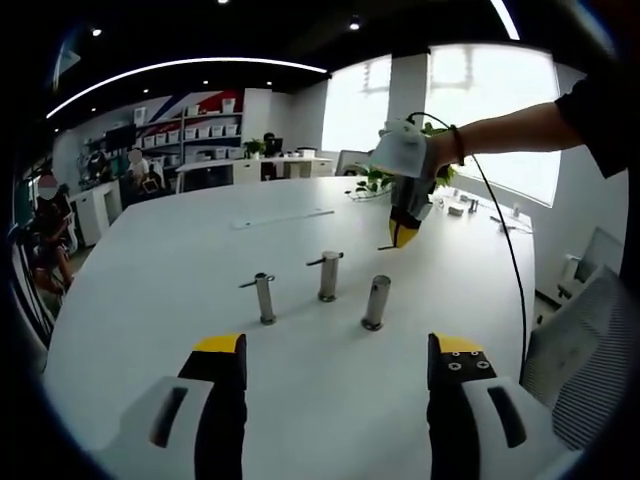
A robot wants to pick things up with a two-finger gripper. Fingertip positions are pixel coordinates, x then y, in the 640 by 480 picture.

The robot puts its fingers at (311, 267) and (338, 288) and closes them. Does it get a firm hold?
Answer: Yes

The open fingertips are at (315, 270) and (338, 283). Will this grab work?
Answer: Yes

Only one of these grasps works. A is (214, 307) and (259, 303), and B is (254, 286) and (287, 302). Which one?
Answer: B

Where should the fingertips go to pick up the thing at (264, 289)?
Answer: [[246, 289], [285, 307]]

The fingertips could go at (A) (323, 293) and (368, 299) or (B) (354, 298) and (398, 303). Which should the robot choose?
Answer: B

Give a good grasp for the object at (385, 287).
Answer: [[361, 301], [391, 301]]

